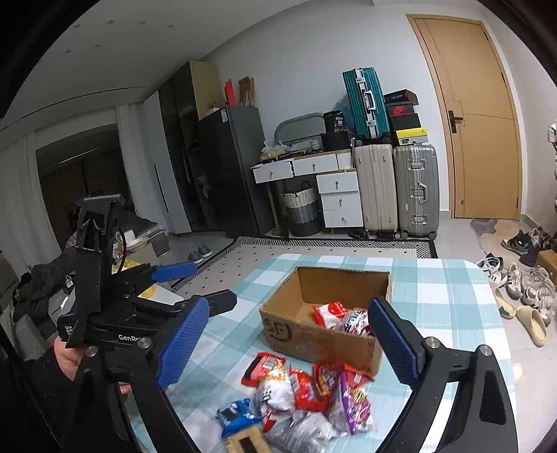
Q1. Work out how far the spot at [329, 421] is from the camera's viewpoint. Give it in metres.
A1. 0.195 metres

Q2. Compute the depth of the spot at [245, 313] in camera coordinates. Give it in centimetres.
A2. 51.3 centimetres

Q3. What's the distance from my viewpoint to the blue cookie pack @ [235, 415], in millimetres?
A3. 222 millimetres

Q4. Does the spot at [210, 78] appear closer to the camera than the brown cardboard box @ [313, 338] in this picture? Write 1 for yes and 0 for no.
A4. 0

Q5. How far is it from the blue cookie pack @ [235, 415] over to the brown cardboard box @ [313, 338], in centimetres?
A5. 17.1 centimetres

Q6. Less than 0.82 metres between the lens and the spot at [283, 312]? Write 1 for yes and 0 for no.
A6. 1

